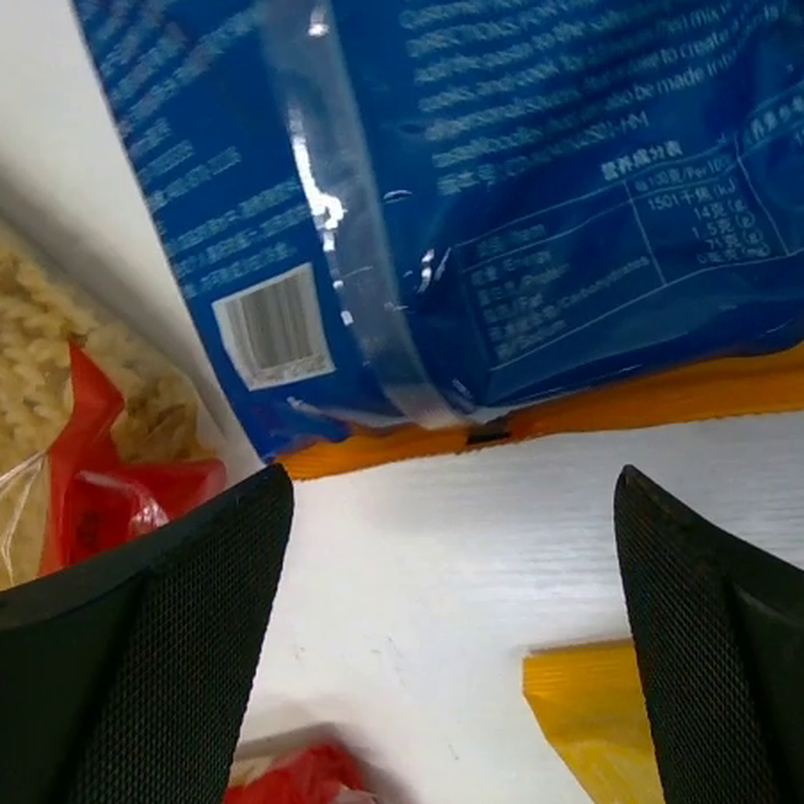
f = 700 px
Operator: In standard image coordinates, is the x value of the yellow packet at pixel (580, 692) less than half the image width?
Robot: no
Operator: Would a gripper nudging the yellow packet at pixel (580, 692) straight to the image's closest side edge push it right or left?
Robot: right
